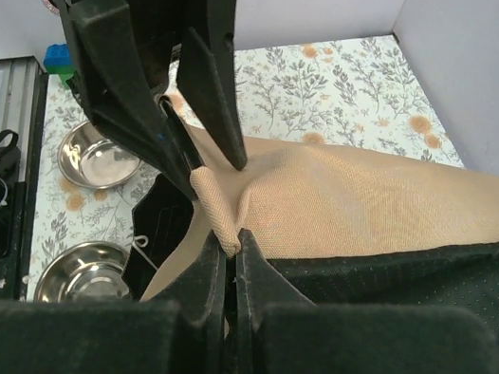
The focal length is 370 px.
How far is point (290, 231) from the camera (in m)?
0.199
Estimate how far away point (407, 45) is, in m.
0.751
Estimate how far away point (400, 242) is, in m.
0.223
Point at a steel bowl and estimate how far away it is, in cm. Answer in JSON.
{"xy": [94, 162], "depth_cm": 61.3}
